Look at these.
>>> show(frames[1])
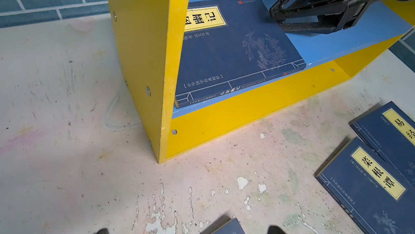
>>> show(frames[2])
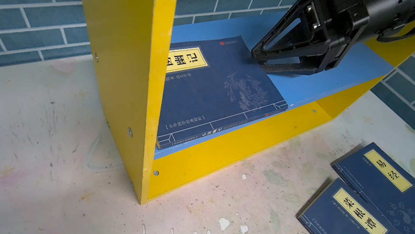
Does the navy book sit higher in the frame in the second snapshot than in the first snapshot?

no

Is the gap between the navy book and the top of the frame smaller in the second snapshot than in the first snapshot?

no

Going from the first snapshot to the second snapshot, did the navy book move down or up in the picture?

down

